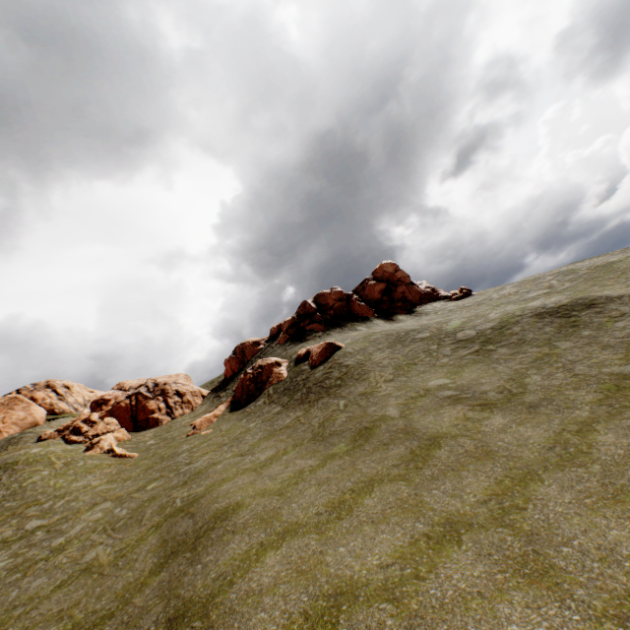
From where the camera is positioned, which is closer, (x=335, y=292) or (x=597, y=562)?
(x=597, y=562)

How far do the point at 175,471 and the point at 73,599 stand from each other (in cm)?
817

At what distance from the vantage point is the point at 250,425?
21.4m

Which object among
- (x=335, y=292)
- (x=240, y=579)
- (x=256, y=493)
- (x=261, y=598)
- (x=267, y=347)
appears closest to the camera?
(x=261, y=598)

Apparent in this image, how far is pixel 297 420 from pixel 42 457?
20494 mm

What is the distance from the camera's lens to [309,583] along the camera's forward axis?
654 centimetres

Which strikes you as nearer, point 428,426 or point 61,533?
point 428,426

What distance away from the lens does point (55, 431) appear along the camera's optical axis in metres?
29.0

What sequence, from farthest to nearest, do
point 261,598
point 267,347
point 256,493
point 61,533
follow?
point 267,347 → point 61,533 → point 256,493 → point 261,598

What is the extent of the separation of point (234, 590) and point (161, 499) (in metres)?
9.60

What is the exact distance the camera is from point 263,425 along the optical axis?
20188 mm

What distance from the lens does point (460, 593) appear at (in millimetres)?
5402

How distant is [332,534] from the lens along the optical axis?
801 cm

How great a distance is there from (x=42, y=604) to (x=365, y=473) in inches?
444

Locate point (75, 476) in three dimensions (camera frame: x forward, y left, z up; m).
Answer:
(20.97, 15.96, -10.78)

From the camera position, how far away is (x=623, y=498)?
671 cm

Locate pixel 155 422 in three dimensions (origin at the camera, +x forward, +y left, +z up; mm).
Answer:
(34031, 17281, -11645)

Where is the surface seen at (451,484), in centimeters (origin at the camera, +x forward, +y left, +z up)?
(870, -377, -469)

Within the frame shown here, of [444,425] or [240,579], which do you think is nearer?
[240,579]

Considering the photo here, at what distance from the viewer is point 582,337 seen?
14.9 m

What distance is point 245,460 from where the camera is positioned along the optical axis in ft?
51.5

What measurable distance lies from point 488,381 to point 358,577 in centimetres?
1112

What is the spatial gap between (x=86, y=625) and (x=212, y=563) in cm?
395
